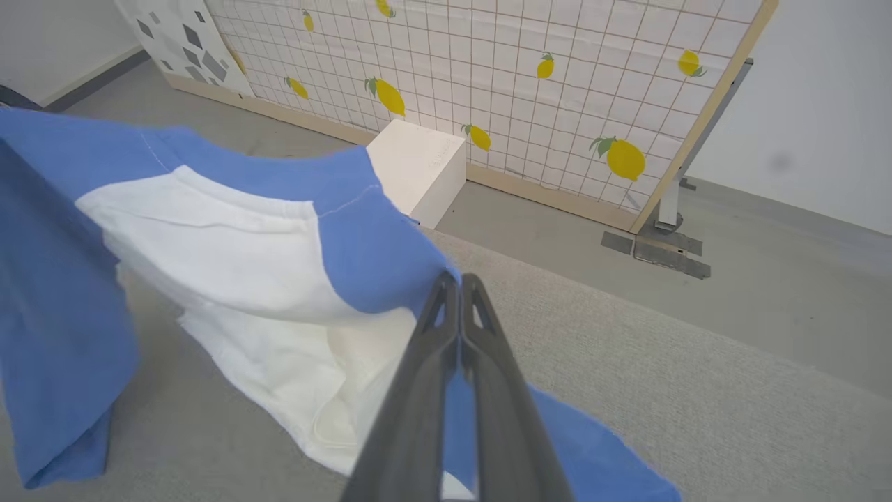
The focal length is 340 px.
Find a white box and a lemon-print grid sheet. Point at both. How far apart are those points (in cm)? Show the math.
White box: at (416, 154), depth ≈ 81.6 cm
Lemon-print grid sheet: at (571, 82), depth ≈ 62.1 cm
Difference across the image ≈ 31.0 cm
Depth difference = 81.6 - 62.1 = 19.5 cm
Total distance = √(difference across the image² + depth difference²) = √(31.0² + 19.5²) = 36.6 cm
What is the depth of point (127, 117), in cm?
126.7
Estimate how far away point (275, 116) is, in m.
1.158
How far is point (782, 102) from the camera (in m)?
0.624
